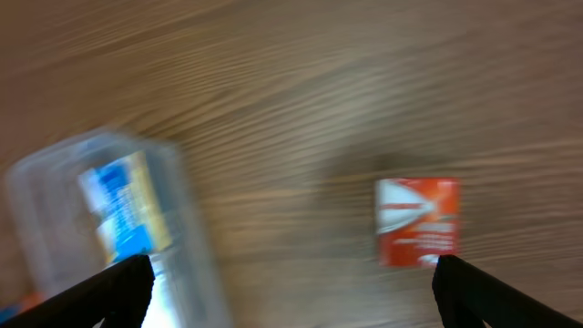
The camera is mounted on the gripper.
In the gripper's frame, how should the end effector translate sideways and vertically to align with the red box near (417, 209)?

right: 11.0 cm and down: 7.1 cm

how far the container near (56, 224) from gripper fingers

43.2 cm

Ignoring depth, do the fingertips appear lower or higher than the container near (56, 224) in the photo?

lower

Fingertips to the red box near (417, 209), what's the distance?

19.5 cm

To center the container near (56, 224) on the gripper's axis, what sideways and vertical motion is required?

left: 31.3 cm and down: 16.6 cm

